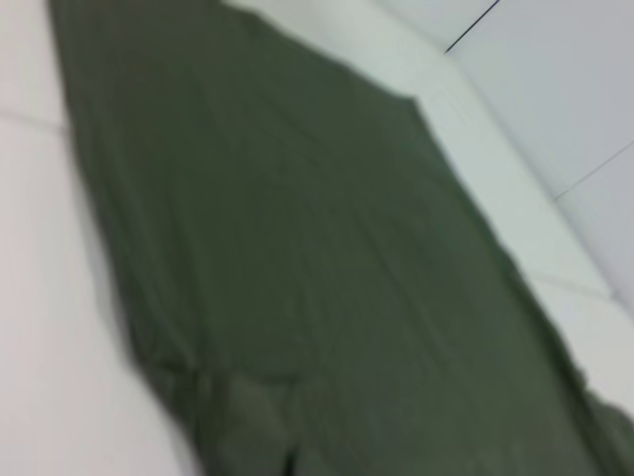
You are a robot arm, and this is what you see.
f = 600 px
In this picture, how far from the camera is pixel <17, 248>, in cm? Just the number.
26.8
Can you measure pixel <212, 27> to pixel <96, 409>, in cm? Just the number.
39.5
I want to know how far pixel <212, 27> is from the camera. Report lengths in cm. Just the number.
54.4
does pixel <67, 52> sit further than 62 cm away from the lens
No.
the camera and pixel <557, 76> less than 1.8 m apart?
Yes.
